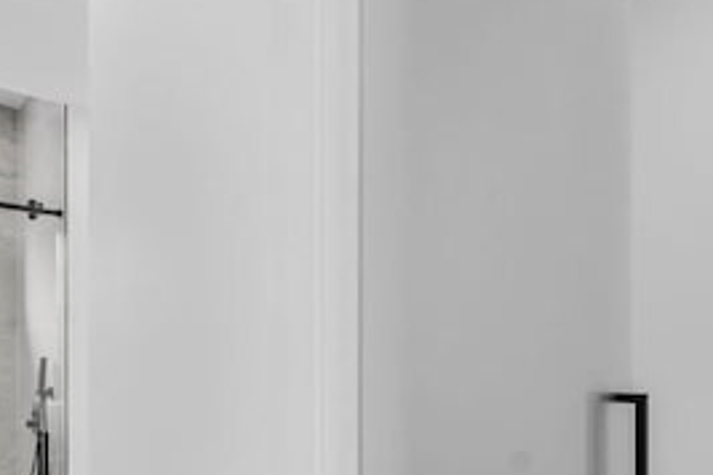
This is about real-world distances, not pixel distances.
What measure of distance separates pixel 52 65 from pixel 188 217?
7.88 ft

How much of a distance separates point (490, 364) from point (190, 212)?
1.60 feet

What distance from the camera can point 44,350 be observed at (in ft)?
11.8

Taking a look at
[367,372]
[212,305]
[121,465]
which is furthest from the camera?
[121,465]

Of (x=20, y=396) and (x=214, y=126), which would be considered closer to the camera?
(x=214, y=126)

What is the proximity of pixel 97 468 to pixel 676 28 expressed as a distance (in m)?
1.11

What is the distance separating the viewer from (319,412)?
0.76 metres

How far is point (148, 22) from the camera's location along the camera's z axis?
4.06 ft

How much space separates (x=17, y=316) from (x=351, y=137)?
3223 mm

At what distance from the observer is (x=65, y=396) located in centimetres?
356

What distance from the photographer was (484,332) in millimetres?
836

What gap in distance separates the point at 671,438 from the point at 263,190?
0.60m

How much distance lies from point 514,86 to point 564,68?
7cm

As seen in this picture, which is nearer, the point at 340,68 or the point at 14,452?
the point at 340,68

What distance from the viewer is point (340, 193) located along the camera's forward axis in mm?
808

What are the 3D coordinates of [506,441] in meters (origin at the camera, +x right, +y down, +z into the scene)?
(0.18, 0.25, 0.82)

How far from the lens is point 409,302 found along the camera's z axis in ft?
2.68

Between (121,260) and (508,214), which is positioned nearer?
(508,214)

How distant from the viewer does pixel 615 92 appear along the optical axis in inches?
35.4

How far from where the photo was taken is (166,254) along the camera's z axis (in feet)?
3.61

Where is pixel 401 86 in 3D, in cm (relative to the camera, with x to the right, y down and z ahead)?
(6, -17, 86)

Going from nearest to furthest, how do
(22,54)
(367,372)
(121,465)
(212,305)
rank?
(367,372) → (212,305) → (121,465) → (22,54)

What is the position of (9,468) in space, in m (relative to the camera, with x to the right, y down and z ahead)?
(-1.65, 1.13, 3.41)
